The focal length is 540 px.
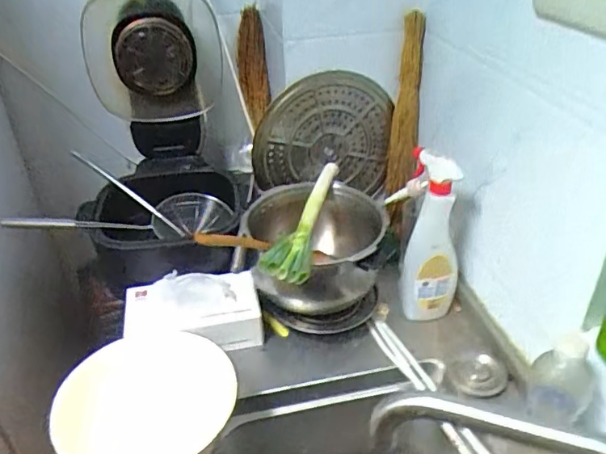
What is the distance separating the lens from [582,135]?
2.322 feet

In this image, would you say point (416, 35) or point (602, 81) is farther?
point (416, 35)

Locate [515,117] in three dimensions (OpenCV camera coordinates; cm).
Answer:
(35.2, -18.2, 88.9)

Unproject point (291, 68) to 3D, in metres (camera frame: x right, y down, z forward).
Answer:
(-0.024, -0.329, 1.111)

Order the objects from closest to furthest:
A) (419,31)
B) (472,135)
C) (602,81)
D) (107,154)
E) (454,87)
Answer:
(602,81), (419,31), (454,87), (472,135), (107,154)

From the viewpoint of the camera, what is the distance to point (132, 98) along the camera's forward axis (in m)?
1.01

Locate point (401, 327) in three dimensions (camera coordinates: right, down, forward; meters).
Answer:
(0.172, 0.177, 0.940)

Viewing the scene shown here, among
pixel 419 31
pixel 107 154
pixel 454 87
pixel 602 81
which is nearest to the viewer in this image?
pixel 602 81

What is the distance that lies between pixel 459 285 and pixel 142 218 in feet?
1.94

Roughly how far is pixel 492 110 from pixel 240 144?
486 mm

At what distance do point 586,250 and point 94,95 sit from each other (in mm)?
906

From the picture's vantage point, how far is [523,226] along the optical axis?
863 mm

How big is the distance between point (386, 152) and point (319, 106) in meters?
0.20

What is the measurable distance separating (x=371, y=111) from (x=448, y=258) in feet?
1.08

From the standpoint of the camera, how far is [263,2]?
963 millimetres

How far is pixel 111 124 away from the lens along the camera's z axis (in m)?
1.05

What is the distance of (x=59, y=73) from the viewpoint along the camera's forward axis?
100.7cm

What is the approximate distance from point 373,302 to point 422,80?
1.322 feet

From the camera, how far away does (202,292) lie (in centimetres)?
83.1

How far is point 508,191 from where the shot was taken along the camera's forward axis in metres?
0.82

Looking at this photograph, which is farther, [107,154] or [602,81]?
[107,154]

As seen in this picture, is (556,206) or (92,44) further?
(92,44)

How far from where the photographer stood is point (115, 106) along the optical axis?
101.8 cm
